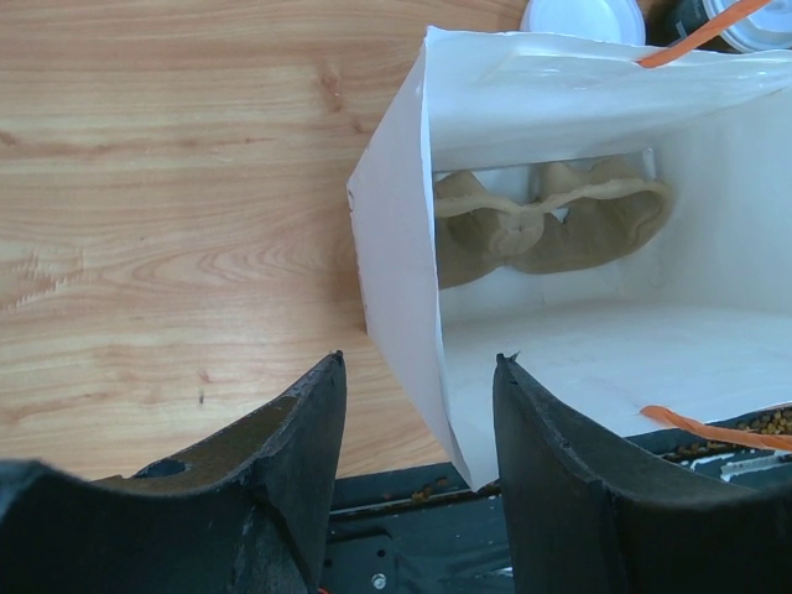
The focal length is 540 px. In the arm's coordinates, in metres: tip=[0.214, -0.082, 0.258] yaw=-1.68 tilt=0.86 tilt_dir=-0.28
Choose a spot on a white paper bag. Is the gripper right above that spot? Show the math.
White paper bag: at (774, 296)
Spot straight below the gripper: (419, 364)
Gap right in the picture: about 0.206 m
Gap up in the picture: about 0.018 m
Picture right, in the arm's axes = (cos(yaw), sin(yaw)) = (cos(-1.68), sin(-1.68)) = (-0.109, -0.994)
Picture up, in the arm's axes = (-sin(yaw), cos(yaw)) = (0.994, -0.109)
Move = gap right * picture right + gap up * picture up = 0.206 * (-0.109, -0.994) + 0.018 * (0.994, -0.109) = (-0.005, -0.207) m
Goal = tip + move = (0.214, -0.082) + (-0.005, -0.207) = (0.209, -0.289) m
Length of the move = sqrt((-0.005)^2 + (-0.207)^2) = 0.207 m
Lined up (within 0.02 m)? 0.207 >= 0.02, so no
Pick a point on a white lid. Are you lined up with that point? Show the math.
White lid: at (776, 27)
Spot straight below the gripper: (419, 364)
Gap right in the picture: about 0.253 m
Gap up in the picture: about 0.185 m
Picture right, in the arm's axes = (cos(yaw), sin(yaw)) = (cos(-1.68), sin(-1.68)) = (-0.109, -0.994)
Picture up, in the arm's axes = (-sin(yaw), cos(yaw)) = (0.994, -0.109)
Move = gap right * picture right + gap up * picture up = 0.253 * (-0.109, -0.994) + 0.185 * (0.994, -0.109) = (0.156, -0.272) m
Goal = tip + move = (0.214, -0.082) + (0.156, -0.272) = (0.370, -0.354) m
Length of the move = sqrt(0.156^2 + (-0.272)^2) = 0.314 m
Lined up (within 0.02 m)? 0.314 >= 0.02, so no
